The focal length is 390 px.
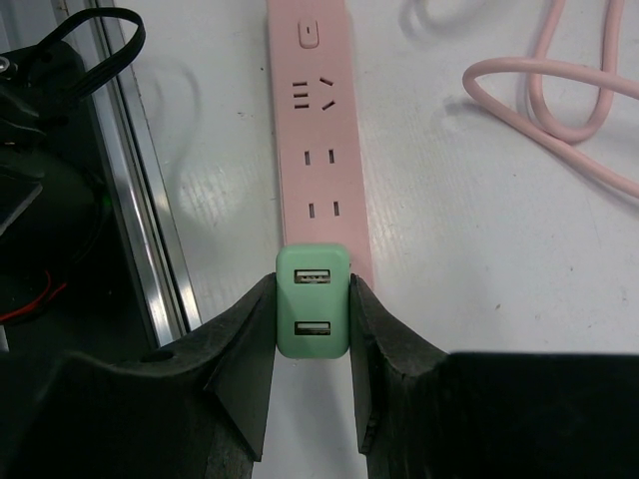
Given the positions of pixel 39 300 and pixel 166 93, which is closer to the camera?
pixel 39 300

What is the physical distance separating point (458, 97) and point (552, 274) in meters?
0.121

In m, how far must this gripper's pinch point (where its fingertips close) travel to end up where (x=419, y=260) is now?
0.098

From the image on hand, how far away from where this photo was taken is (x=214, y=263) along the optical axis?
22.3 cm

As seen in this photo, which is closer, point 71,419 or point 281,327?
point 71,419

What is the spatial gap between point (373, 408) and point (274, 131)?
22.0cm

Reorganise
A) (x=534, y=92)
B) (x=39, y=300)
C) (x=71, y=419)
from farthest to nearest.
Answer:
(x=534, y=92) > (x=39, y=300) > (x=71, y=419)

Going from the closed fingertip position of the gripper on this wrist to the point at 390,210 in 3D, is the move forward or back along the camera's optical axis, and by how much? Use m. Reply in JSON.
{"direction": "forward", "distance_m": 0.082}

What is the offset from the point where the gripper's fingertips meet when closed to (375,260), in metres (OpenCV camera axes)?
(0.033, -0.005, 0.077)

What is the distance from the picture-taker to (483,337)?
8.78 inches

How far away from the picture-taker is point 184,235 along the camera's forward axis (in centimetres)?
22.4

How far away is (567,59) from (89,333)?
1.077 ft

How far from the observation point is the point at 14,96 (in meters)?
0.128

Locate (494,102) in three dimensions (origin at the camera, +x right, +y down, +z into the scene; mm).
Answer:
(101, -82, 234)

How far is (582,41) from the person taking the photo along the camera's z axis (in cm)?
24.9

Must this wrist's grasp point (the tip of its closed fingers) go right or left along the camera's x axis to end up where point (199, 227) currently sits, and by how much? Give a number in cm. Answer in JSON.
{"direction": "left", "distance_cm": 6.9}

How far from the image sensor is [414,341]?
0.272 feet

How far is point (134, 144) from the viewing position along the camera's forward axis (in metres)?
0.227

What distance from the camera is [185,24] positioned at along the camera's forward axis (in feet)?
0.791

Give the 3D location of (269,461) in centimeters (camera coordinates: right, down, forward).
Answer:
(-1.0, 3.8, 6.6)

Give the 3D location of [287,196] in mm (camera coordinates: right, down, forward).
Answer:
(-21, -21, 202)

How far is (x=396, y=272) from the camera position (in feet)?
0.742

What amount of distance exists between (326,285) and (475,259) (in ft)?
0.422

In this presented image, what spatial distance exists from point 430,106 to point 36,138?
20.2 cm

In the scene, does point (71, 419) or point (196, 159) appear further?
point (196, 159)

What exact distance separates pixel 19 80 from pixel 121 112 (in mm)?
59

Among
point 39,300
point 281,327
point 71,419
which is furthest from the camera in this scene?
point 39,300
